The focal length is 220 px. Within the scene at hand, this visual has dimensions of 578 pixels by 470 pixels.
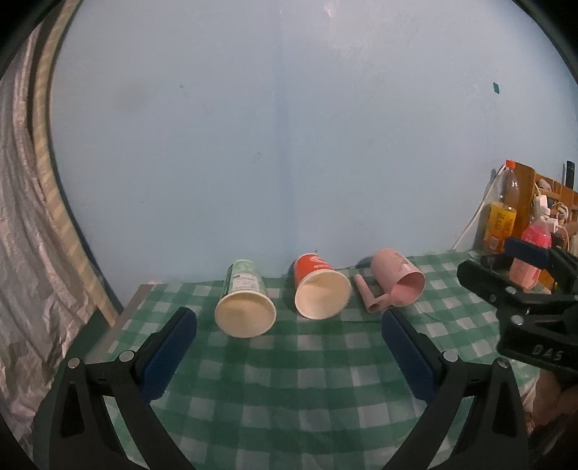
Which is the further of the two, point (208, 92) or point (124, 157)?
point (124, 157)

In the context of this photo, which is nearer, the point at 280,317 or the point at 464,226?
the point at 280,317

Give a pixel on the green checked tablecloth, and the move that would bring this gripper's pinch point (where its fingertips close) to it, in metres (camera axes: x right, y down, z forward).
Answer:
(289, 380), offset (0.002, 0.136, 0.111)

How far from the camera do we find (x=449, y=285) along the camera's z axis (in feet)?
1.192

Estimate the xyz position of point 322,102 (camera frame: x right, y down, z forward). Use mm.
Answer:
(57, -234, 310)

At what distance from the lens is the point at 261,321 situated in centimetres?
31.7

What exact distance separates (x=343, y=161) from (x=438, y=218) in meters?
0.268

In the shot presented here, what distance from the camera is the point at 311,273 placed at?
319mm

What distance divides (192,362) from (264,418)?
13.2cm

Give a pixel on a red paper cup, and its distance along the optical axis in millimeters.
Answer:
(320,291), 358 millimeters

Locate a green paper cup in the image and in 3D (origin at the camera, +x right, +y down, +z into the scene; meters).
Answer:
(246,300), at (-0.068, 0.092, 0.350)

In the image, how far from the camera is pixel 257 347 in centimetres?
29.2

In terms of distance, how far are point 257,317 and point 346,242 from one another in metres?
0.227

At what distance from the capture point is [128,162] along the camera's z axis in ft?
1.060

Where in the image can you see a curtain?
[25, 253]

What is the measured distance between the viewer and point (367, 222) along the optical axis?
0.415 meters

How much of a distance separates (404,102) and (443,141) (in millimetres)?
124

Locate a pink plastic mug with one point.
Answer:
[399,282]

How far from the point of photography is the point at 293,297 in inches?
15.39

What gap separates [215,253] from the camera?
420 mm

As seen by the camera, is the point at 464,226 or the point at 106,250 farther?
the point at 464,226

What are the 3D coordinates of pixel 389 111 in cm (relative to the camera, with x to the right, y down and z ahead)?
(18.3, -23.9, 31.7)
